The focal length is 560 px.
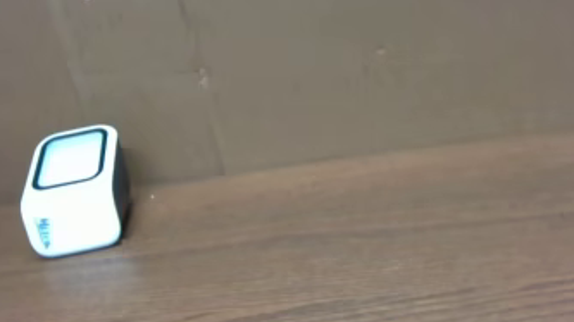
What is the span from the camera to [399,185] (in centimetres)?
54.7

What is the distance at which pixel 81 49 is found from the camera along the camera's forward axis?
0.616 m

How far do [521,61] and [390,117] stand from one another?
0.144 meters

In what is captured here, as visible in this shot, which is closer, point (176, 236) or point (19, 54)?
point (176, 236)

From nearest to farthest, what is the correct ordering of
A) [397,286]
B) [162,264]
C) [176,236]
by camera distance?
1. [397,286]
2. [162,264]
3. [176,236]

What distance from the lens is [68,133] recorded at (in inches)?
23.39

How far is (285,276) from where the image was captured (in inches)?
17.27

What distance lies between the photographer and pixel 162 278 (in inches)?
18.57

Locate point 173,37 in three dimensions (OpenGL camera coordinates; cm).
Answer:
(-12.2, 13.2, -60.1)

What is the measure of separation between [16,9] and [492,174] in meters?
0.524

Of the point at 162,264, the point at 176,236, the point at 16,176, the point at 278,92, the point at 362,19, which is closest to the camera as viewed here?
the point at 162,264

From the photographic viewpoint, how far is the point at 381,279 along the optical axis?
41.4 centimetres

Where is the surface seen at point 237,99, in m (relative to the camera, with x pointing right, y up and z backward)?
(-0.055, 0.068, -0.621)

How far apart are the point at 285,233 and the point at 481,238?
16.7 cm

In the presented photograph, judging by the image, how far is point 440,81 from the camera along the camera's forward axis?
59.3 centimetres

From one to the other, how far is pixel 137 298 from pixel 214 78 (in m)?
0.265

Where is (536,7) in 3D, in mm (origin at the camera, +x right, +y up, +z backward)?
(246, 151, -556)

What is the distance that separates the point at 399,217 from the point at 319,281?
107 millimetres

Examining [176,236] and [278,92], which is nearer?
[176,236]

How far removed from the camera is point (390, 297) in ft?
1.290

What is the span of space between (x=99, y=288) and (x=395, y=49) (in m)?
0.371

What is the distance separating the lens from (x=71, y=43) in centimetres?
61.5

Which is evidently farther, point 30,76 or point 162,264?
point 30,76
